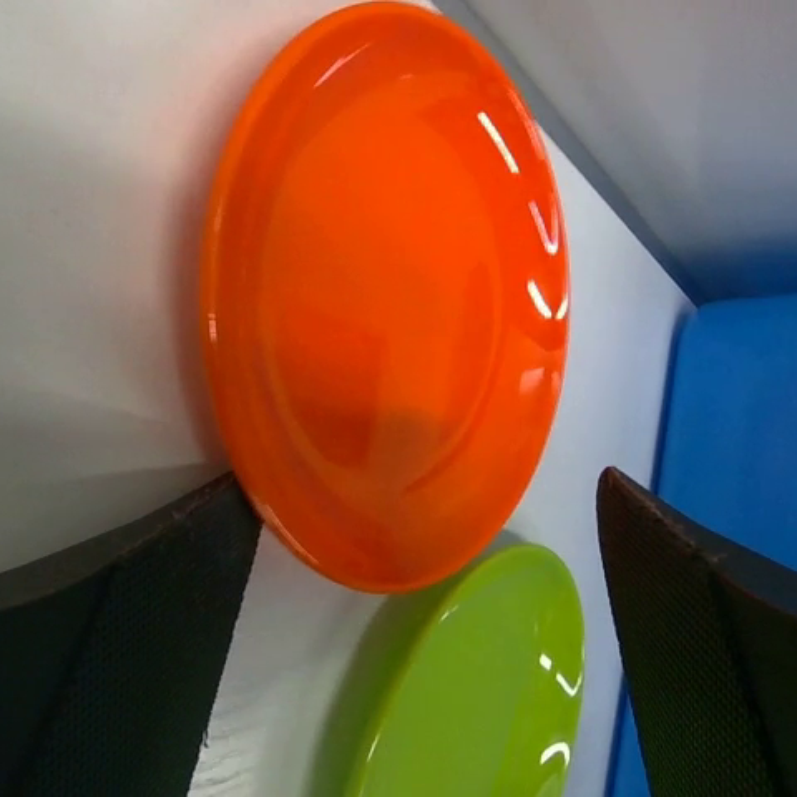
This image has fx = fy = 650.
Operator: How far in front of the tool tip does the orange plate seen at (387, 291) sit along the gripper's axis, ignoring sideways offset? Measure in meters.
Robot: 0.053
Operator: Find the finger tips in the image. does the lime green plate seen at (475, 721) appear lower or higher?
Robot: lower
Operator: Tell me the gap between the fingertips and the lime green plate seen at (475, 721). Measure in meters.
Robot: 0.128
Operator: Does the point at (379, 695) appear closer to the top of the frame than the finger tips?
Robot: no
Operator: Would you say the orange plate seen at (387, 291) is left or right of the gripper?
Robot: left
